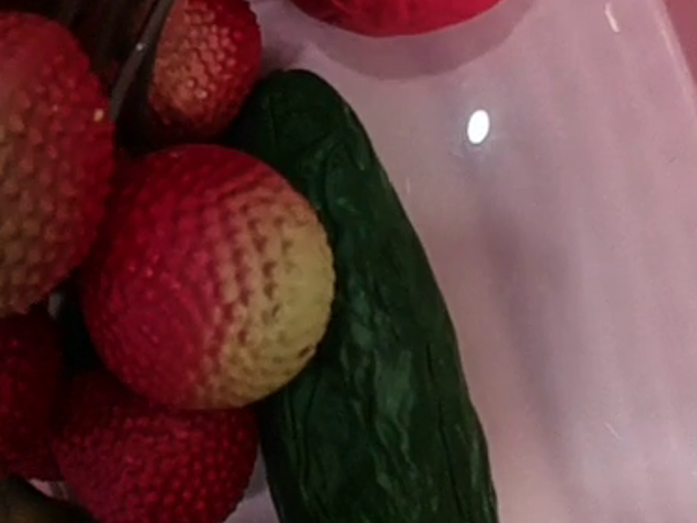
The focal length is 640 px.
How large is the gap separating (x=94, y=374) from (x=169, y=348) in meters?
0.030

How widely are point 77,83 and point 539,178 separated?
0.095 metres

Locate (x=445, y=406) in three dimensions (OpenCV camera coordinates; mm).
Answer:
(17, 25, 107)

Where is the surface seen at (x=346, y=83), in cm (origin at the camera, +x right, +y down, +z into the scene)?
(-0.1, -3.8, 13.4)

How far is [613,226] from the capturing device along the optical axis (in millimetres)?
128

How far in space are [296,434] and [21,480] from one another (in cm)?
7.1

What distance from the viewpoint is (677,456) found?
0.419ft

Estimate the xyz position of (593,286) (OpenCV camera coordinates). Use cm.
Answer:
(5.2, 0.5, 12.9)

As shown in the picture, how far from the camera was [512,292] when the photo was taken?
131mm

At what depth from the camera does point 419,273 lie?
112 mm

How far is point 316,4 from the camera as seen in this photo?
4.16 inches

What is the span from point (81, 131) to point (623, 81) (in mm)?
110

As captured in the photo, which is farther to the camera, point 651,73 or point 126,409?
point 651,73

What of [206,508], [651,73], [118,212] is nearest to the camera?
[118,212]

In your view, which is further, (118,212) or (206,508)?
(206,508)

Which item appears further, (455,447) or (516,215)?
(516,215)

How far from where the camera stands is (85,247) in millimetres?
73

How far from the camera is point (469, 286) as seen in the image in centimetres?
13.3

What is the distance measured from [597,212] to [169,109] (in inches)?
3.47

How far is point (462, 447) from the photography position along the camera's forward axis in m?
0.107

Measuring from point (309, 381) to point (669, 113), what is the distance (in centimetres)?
9.5

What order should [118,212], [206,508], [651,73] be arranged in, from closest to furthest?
1. [118,212]
2. [206,508]
3. [651,73]

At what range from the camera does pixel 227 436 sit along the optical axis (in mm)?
102
